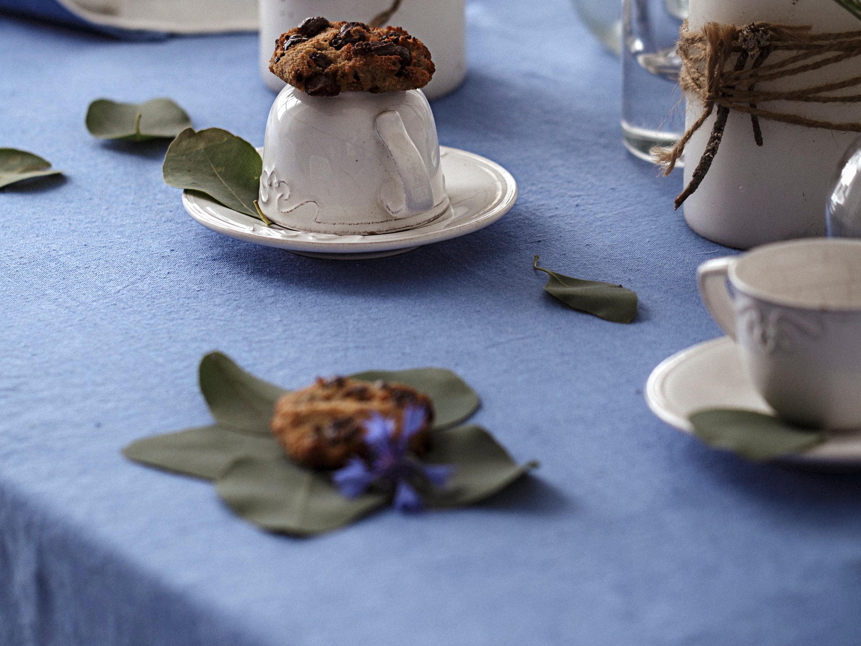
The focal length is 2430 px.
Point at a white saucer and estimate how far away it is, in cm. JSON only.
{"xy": [463, 213], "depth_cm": 89.0}
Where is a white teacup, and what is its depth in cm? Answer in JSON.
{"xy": [351, 162], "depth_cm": 87.1}
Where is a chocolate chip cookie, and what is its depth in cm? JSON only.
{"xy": [349, 59], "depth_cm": 86.5}
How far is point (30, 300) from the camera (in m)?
0.855
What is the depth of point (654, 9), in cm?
96.0
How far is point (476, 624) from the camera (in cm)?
67.0
